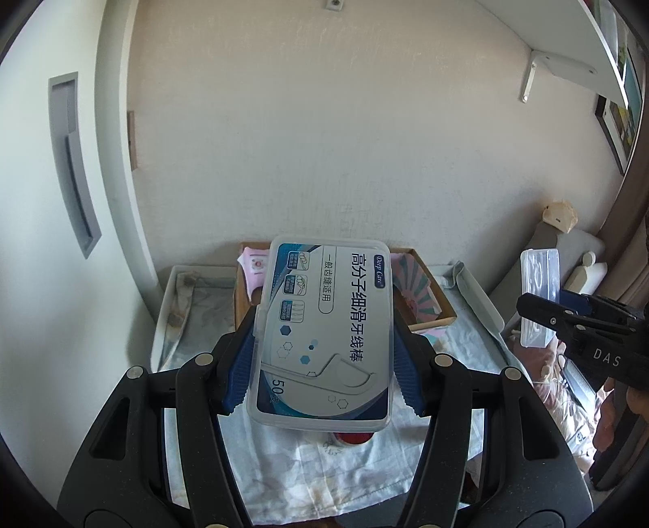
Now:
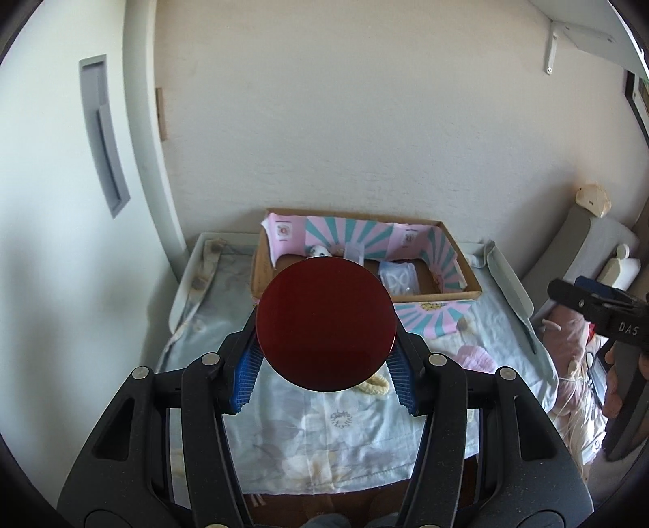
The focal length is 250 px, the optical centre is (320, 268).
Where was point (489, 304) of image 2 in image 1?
[461, 323]
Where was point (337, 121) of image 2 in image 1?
[316, 154]
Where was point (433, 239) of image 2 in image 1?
[405, 265]
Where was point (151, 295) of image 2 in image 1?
[127, 334]
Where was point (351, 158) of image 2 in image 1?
[328, 192]
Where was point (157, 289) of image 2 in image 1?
[132, 326]
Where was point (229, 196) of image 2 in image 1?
[203, 230]
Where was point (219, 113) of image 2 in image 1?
[194, 143]
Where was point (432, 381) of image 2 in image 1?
on the gripper
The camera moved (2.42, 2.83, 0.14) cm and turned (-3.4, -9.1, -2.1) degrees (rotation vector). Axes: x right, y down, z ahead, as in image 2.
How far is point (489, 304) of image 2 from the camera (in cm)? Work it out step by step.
Match in image 1: (461, 323)
Lens distortion: too large to triangulate
Depth ≈ 41.6 cm
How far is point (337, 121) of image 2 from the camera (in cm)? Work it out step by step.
Match in image 1: (316, 154)
Lens distortion: too large to triangulate
Depth ≈ 28.2 cm
